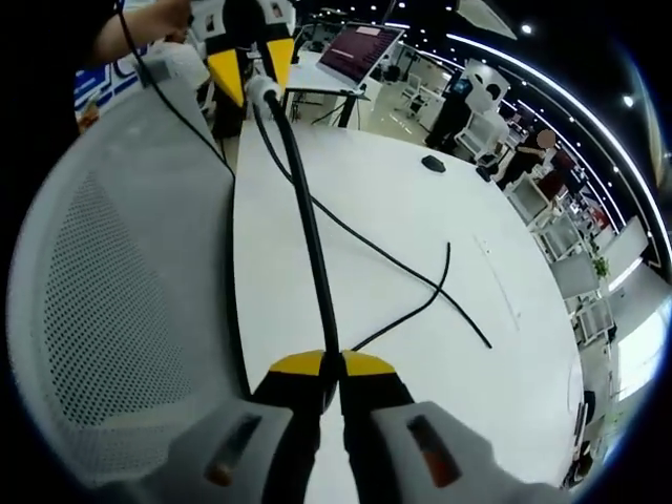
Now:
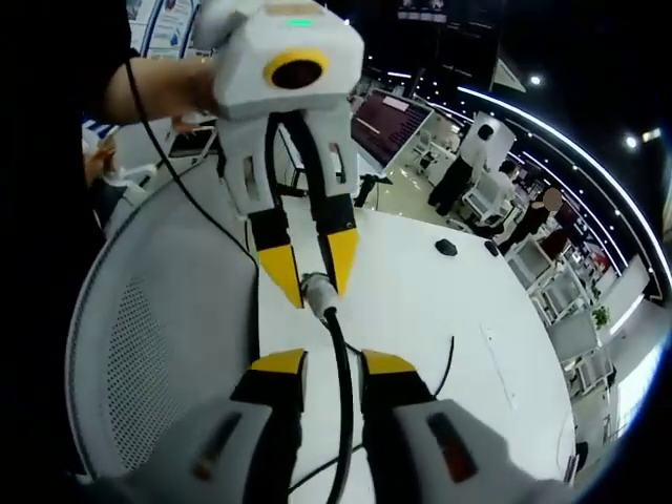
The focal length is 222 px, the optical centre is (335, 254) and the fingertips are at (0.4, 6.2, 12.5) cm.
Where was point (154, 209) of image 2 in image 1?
[125, 110]
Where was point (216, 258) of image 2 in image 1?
[192, 168]
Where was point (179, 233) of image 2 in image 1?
[150, 138]
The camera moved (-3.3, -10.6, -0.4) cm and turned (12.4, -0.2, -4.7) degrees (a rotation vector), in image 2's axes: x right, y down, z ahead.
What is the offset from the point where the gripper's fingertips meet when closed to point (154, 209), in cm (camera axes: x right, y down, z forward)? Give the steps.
Match in image 1: (125, 110)
Lens distortion: too large to triangulate
Depth ≈ 15.8 cm
Right of the camera ≈ -17.3 cm
Down from the camera ≈ -4.3 cm
From the fingertips = (right, down, depth) - fingertips = (-17.3, -4.3, 15.8) - (0.4, 6.2, 12.5) = (-17.7, -10.5, 3.3) cm
Between the fingers? no
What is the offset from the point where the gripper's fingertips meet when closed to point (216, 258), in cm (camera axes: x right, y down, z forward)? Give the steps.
Match in image 1: (192, 168)
Lens distortion: too large to triangulate
Depth ≈ 27.2 cm
Right of the camera ≈ -16.1 cm
Down from the camera ≈ 0.6 cm
From the fingertips = (right, down, depth) - fingertips = (-16.1, 0.6, 27.2) - (0.4, 6.2, 12.5) = (-16.5, -5.6, 14.7) cm
Between the fingers? no
